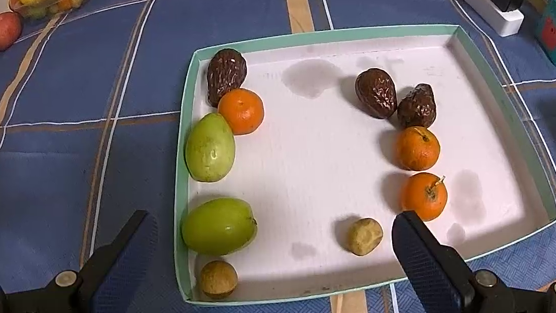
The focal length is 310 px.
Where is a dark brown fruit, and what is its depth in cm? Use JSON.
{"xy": [228, 66], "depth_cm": 27.8}
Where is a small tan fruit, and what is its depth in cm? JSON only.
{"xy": [216, 277], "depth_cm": 18.5}
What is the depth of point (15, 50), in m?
0.42
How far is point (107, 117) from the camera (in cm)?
29.9
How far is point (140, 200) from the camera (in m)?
0.24
